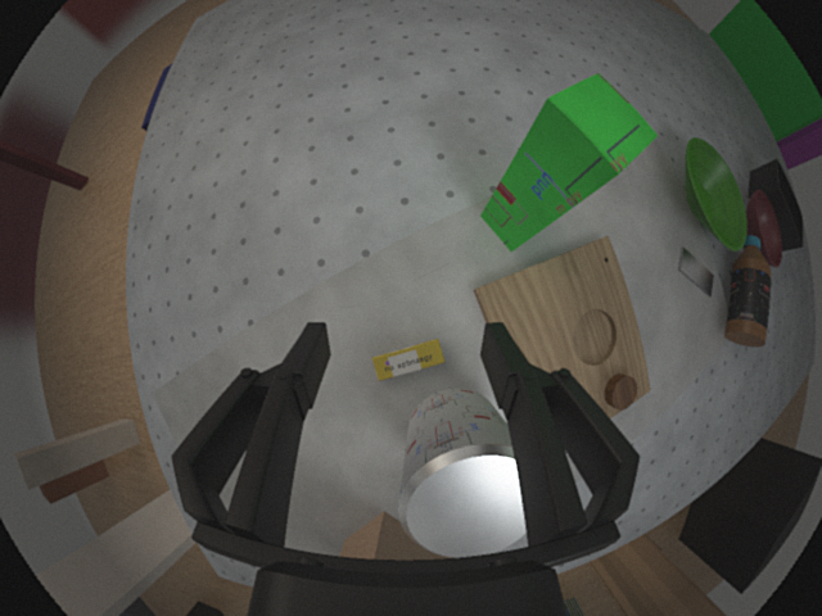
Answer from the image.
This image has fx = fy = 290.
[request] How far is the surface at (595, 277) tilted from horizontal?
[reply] 0 deg.
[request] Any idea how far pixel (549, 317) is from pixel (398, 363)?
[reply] 122 mm.
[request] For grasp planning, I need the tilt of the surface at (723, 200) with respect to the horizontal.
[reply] 43 deg.
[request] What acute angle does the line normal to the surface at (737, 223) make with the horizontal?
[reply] 42 deg.
